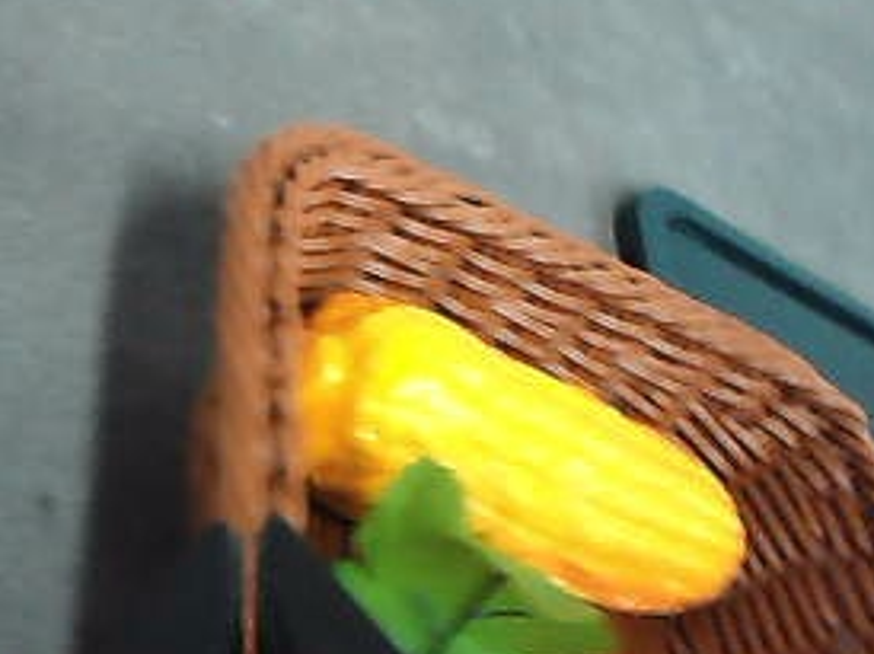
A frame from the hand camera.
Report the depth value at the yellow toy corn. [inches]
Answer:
12.0 in
